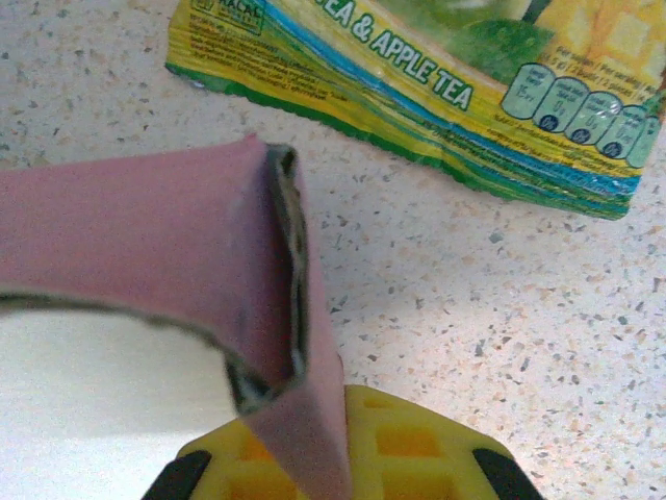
The green-yellow packet at (416,78) is how far from the camera in centimeters?
=> About 10.4 cm.
Range to pixel (551,435) in centimeters?
=> About 13.5 cm.
Pixel (413,108) is how far from the camera in centimeters?
=> About 10.9 cm.
How far into the scene is pixel (544,215), counting from the camera in centimeters?
=> About 12.8 cm.
what is distance of pixel (92,141) to the camera
Measure in centimeters.
=> About 12.4 cm.
